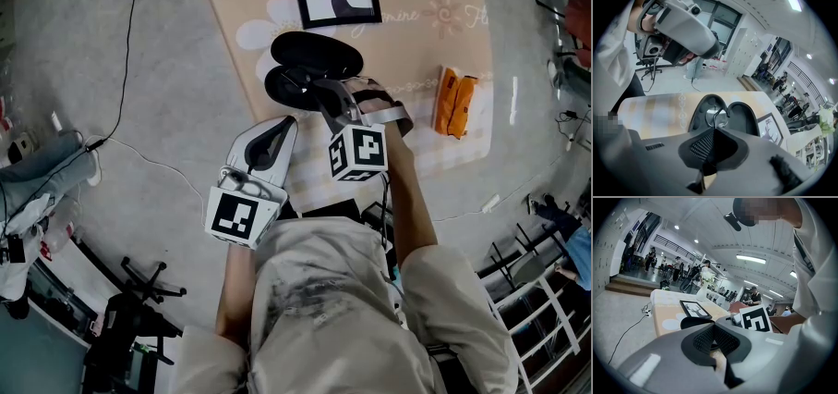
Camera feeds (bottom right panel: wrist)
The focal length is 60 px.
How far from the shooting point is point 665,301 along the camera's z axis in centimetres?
29.1

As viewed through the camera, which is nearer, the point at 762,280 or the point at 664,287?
the point at 664,287

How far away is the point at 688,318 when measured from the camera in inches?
8.53

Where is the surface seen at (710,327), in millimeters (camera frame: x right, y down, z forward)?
(-5, 52, 84)

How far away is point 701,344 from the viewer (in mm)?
61

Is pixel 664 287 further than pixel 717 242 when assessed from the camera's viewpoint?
No

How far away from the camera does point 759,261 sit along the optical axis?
5.306 ft

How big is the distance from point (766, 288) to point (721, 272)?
153.56 inches

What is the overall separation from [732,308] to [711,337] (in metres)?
2.357

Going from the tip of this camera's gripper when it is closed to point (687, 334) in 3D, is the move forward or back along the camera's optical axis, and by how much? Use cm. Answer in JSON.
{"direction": "back", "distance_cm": 5.3}

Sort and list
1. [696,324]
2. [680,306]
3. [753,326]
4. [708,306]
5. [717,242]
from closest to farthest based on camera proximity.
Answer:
[753,326], [696,324], [680,306], [708,306], [717,242]

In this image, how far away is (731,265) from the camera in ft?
12.549

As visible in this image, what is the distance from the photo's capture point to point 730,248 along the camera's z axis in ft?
6.651

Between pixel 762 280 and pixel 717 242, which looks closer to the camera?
pixel 717 242

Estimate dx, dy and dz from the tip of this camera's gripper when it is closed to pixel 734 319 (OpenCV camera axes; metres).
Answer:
(0.047, 0.013, 0.028)

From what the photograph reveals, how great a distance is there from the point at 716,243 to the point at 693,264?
153.7 centimetres

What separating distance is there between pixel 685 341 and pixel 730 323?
5.85 inches

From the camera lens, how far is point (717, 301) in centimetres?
267.1

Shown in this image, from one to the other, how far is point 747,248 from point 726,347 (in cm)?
266.5

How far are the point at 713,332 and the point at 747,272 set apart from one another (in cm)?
424.9

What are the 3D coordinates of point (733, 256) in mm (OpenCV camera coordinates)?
(1090, -2108, 2733)

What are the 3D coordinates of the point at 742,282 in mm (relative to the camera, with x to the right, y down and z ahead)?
(2304, -941, 4237)

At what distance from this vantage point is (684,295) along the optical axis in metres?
0.524

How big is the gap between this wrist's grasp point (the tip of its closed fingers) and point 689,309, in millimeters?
271

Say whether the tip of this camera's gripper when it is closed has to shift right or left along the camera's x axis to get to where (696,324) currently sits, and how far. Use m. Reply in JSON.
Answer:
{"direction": "left", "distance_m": 0.084}

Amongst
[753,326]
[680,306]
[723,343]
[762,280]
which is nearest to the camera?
[723,343]

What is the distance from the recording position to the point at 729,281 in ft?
15.294
